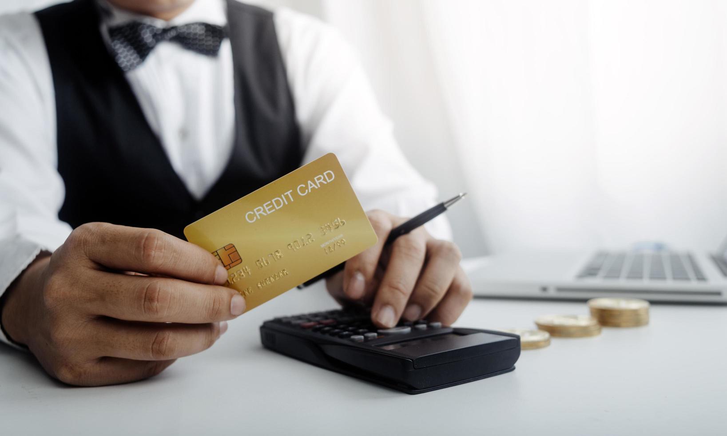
Is the gold credit card at pixel 286,232 less than 10 inches away from where the picture was taken? True or false?
False
Which is closer to the camera if you compare the black bow tie at pixel 149,37 and the laptop keyboard at pixel 642,267?
the laptop keyboard
Can you see whether the black pen at pixel 397,233 or point 118,187 is farther from the camera?
point 118,187
Which one is deeper in the image, point 574,138 or the black calculator at pixel 393,349?
Point 574,138 is the farther one.
distance camera the gold coin at pixel 568,325
In inches, please.
21.4 inches from the camera.
Quick one: depth of point 269,223? In inches, please.
Roughly 17.9 inches from the viewpoint.
What is the depth value of point 614,74? In inches, please.
That's 42.5 inches.
